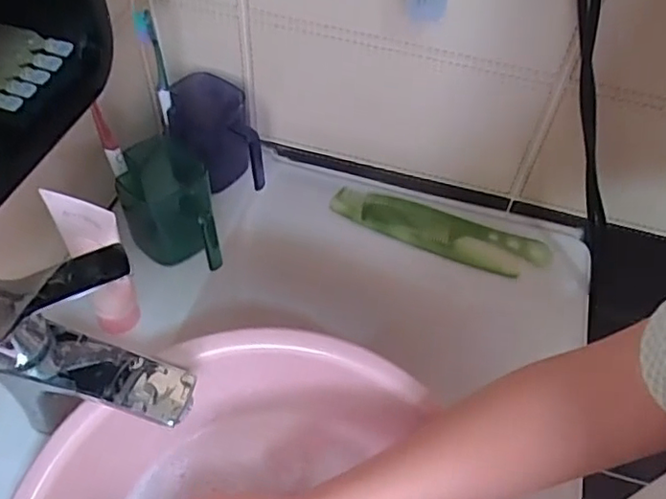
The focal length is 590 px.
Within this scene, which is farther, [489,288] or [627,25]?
[489,288]

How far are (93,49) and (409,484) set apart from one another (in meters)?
0.321

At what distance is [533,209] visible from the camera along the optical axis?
658mm

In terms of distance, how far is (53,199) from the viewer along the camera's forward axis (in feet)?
1.447

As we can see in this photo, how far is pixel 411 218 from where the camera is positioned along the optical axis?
66.6 centimetres

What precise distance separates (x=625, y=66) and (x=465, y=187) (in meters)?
0.202

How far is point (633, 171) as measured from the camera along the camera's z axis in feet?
1.906

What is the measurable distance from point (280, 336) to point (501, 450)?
17.5cm

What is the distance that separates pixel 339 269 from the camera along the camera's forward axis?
65.6 centimetres

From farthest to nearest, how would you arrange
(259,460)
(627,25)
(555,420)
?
(259,460) → (627,25) → (555,420)

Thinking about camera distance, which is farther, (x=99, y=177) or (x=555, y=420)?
(x=99, y=177)

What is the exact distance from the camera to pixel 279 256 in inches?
25.72

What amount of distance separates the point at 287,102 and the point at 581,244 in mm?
358

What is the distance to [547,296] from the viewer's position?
0.620 metres

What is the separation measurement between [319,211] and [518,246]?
22.3 cm

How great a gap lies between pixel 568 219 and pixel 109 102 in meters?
0.495

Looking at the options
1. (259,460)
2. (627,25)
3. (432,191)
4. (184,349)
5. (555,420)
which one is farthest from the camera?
(432,191)

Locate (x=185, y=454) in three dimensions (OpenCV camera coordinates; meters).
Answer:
(-0.133, 0.186, 0.532)

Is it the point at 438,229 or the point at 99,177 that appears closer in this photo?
the point at 99,177

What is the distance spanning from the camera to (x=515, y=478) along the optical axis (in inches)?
14.13

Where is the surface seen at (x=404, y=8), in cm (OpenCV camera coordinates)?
(6.2, -20.9, 52.1)

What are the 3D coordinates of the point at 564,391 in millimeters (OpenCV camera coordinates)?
(137, 84, 346)

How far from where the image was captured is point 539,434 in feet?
1.151
